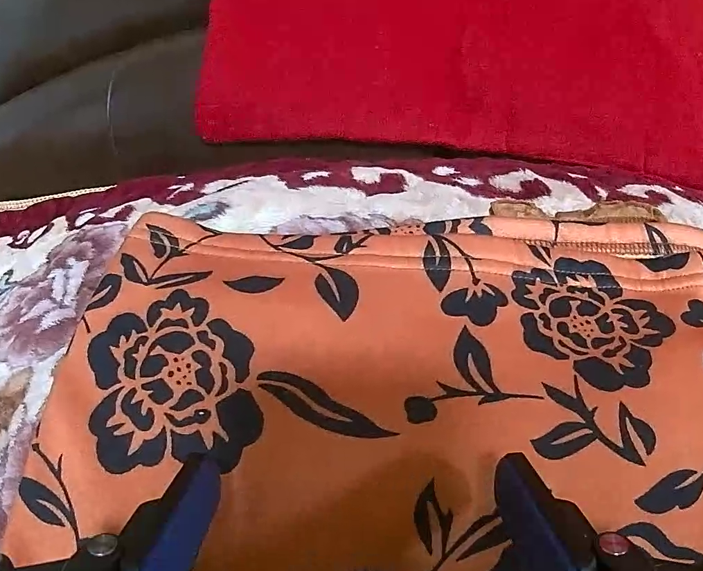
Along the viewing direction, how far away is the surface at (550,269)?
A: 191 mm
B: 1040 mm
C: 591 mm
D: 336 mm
A
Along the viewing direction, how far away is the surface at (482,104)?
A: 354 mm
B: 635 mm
A
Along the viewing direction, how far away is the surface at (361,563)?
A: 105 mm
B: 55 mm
A
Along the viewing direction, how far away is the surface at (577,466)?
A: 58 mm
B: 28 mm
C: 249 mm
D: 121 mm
D
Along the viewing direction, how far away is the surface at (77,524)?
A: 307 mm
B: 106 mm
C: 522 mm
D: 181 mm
B
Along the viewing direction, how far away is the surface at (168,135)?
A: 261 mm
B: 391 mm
B
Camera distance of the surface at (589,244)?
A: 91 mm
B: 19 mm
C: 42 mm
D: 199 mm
D
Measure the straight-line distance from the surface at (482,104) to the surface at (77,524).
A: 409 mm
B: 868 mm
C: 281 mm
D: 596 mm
A
